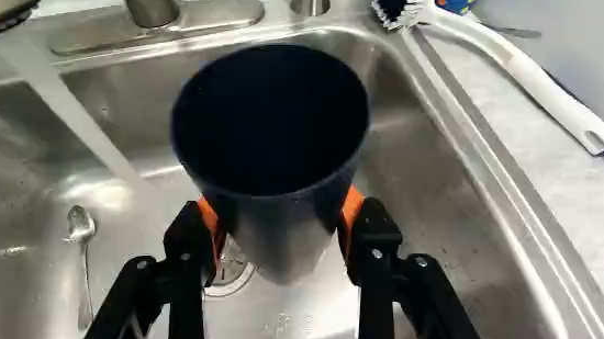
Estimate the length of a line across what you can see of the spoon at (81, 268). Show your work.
True size ≈ 16.8 cm
Endpoints: (81, 206), (81, 329)
Size in pixels = 329 - 206 = 123 px
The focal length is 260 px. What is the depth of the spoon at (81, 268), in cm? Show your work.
Depth = focal length * true size / size in pixels = 260 * 16.8 / 123 = 35.5 cm
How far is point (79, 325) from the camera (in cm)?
35.1
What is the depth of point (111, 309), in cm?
10.0
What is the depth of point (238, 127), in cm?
15.7
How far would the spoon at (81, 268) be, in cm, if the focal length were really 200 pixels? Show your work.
Depth = focal length * true size / size in pixels = 200 * 16.8 / 123 = 27.3 cm
